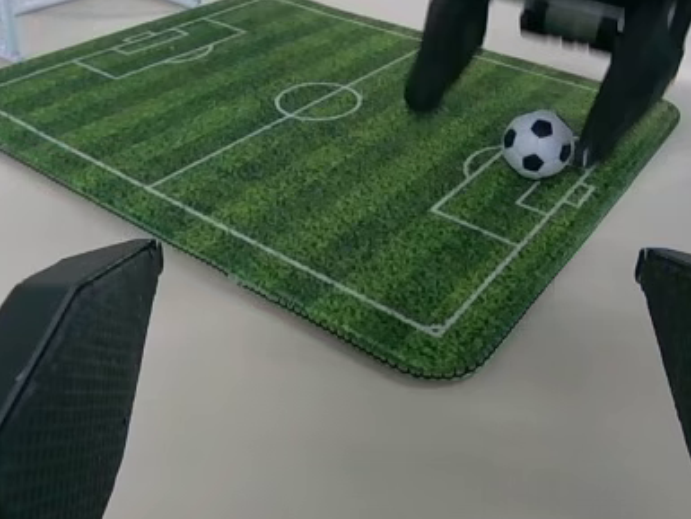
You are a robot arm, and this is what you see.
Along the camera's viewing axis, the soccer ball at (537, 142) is 24 centimeters out.
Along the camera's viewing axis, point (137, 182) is 23 centimeters out.
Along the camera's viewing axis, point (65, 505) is 7 centimeters out.
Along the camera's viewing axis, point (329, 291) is 19 centimeters out.
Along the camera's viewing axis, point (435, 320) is 18 centimeters out.
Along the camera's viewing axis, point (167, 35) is 34 centimeters out.
